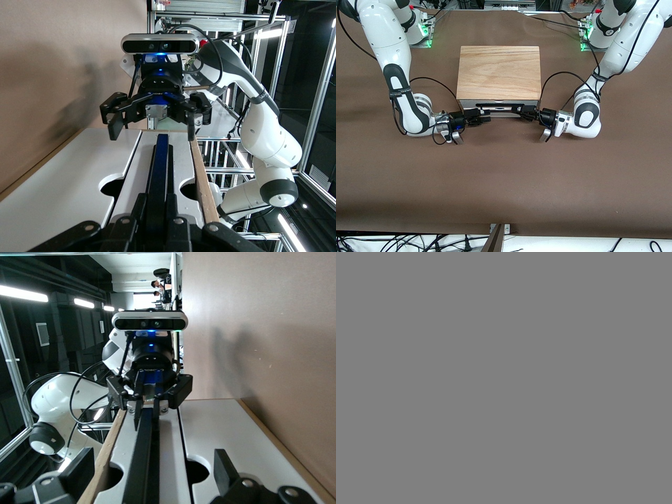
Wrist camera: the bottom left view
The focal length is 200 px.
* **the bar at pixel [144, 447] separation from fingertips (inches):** 0.7
